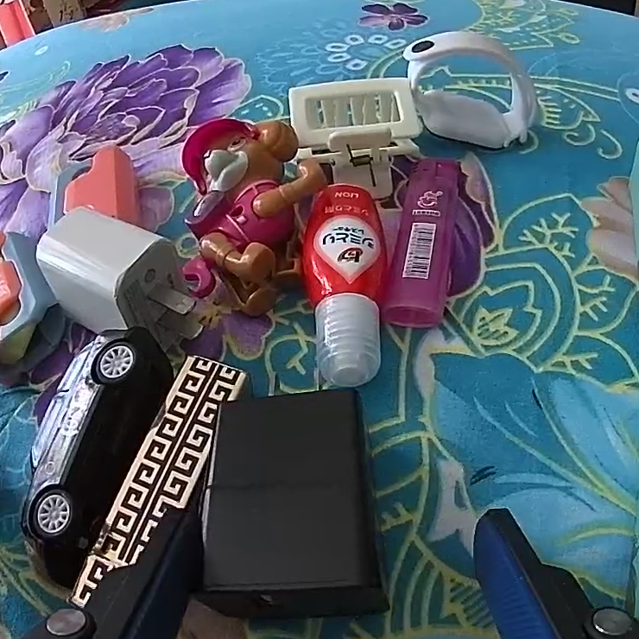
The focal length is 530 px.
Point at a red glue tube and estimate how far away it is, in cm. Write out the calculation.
Position in the image: (342, 254)
Opposite edges: (306, 285), (381, 285)
Span in pixels = 381 - 306 = 75 px
Actual span ~ 2.3 cm
Distance = focal length * actual span / span in pixels = 530 * 2.3 / 75 = 16.3 cm
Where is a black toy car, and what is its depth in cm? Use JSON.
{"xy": [111, 390], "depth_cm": 12.9}
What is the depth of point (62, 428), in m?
0.126
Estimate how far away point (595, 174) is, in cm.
19.5
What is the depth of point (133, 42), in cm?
32.0
